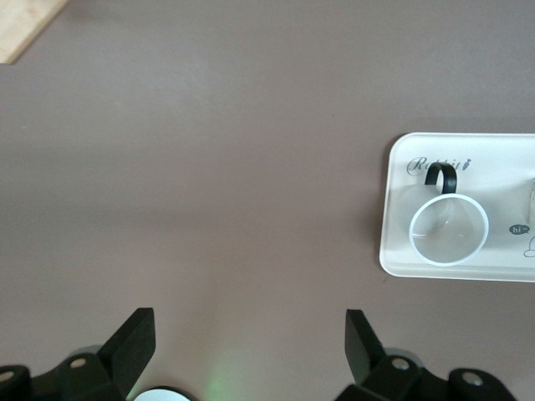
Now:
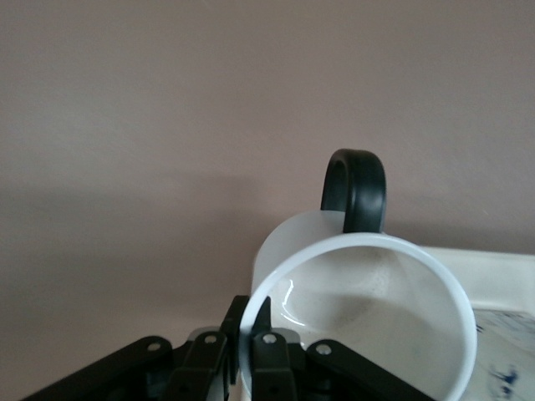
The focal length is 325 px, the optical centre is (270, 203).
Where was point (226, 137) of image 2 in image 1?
[363, 66]
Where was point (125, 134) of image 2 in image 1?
[293, 70]
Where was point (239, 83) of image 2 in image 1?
[373, 23]
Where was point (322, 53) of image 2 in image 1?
out of view
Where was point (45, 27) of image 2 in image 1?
out of view
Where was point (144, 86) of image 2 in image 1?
[304, 34]
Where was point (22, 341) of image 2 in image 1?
[235, 214]
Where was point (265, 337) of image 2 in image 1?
on the gripper
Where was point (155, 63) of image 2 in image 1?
[311, 16]
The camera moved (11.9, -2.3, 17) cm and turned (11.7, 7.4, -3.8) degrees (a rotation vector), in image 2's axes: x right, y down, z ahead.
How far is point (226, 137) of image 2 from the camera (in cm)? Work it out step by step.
Same point in image 1: (363, 66)
Lens distortion: small
Without the rotation = (363, 66) rotated by (-11.7, -7.4, 3.8) degrees = (321, 146)
Shift in x = 321 - 226 = 95 px
Pixels from centre = 321 - 270 = 51 px
Depth = (focal length * move right - pixels from centre * move ahead) / shift = (325 * 11.9 - 51 * 17) / 95 = (3867.5 - 867) / 95 = 3000.5 / 95 = 31.6 cm
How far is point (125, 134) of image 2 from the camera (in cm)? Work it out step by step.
Same point in image 1: (293, 70)
Lens distortion: small
Without the rotation = (293, 70) rotated by (-11.7, -7.4, 3.8) degrees = (257, 143)
Shift in x = 257 - 125 = 132 px
Pixels from centre = 257 - 270 = -13 px
Depth = (focal length * move right - pixels from centre * move ahead) / shift = (325 * 11.9 - (-13) * 17) / 132 = (3867.5 - (-221)) / 132 = 4088.5 / 132 = 31.0 cm
